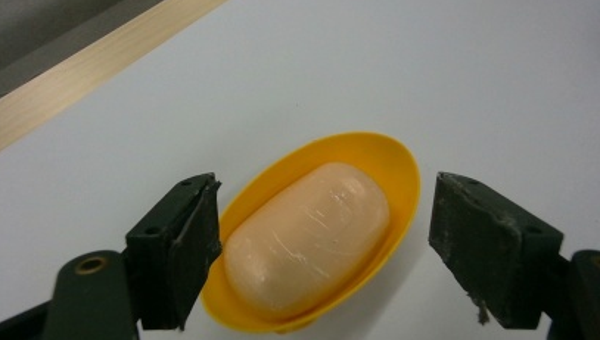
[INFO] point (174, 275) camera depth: 7.0 cm
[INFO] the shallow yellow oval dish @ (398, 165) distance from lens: 19.6 cm
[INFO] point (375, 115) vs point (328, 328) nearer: point (328, 328)
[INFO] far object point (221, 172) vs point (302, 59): point (302, 59)
